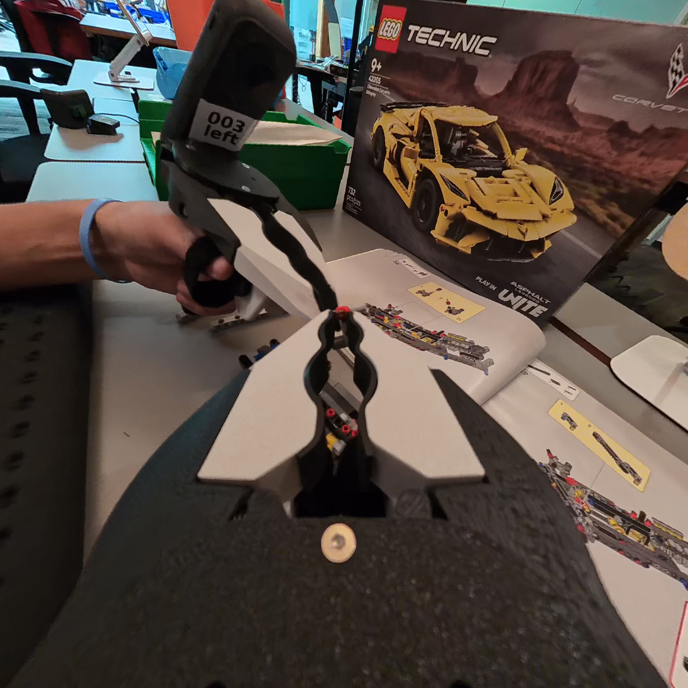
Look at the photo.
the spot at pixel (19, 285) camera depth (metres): 0.257
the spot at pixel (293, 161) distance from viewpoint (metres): 0.438
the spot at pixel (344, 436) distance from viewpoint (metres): 0.199
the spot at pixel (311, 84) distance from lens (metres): 1.306
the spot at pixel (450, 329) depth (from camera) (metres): 0.323
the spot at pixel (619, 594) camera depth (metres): 0.184
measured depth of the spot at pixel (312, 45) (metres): 4.083
